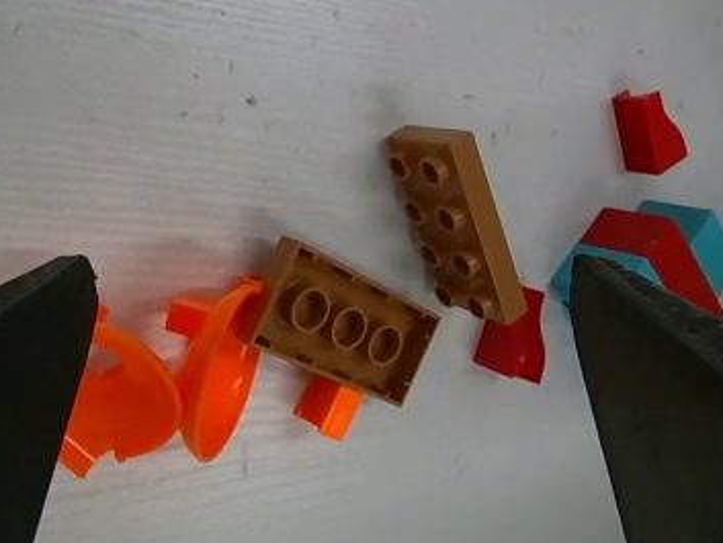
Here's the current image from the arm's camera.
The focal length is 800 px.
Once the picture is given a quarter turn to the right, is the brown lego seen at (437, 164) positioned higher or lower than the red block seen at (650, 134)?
Higher.
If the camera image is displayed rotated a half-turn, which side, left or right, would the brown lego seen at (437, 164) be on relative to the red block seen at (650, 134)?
Right.
